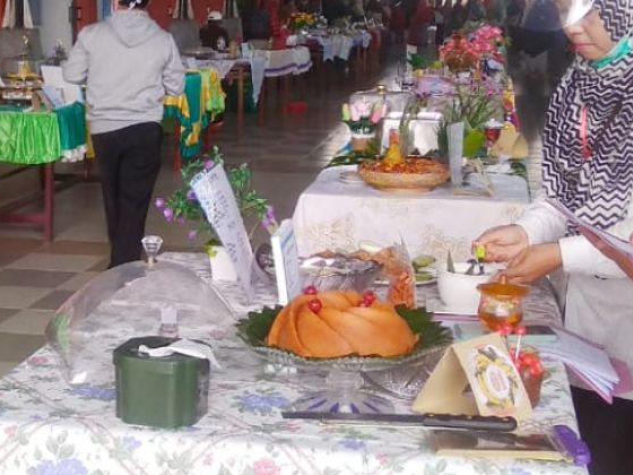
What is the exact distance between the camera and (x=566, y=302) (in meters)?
2.32

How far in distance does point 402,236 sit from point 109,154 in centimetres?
176

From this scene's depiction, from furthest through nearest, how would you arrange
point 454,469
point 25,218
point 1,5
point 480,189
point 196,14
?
point 196,14, point 1,5, point 25,218, point 480,189, point 454,469

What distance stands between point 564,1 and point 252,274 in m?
0.74

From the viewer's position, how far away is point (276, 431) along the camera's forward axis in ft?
5.21

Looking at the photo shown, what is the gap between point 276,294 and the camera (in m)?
2.24

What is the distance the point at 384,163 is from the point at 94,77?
165cm

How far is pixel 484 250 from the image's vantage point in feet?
6.97

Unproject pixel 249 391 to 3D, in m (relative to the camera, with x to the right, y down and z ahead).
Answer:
(-0.10, 0.22, 1.74)

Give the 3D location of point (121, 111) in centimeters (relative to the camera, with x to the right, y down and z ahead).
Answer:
(-80, -52, 483)

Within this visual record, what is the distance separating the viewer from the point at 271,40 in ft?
43.4

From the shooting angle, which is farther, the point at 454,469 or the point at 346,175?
the point at 346,175

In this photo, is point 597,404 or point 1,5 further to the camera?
point 1,5

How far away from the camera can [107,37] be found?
4823 mm

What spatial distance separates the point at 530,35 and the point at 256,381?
1277cm

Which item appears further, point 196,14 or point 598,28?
point 196,14

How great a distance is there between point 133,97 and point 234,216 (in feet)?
8.98

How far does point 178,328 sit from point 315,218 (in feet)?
5.43

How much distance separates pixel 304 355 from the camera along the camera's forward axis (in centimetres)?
169

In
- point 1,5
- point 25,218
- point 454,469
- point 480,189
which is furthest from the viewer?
point 1,5

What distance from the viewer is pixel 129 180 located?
4964 mm

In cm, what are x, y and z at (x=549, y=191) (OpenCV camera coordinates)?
(44, -9, 236)

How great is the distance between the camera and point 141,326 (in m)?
1.94
